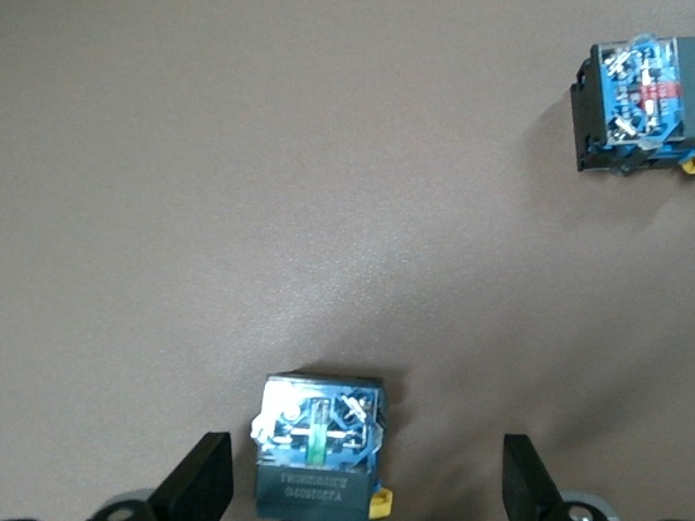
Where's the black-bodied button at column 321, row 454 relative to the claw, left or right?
Left.
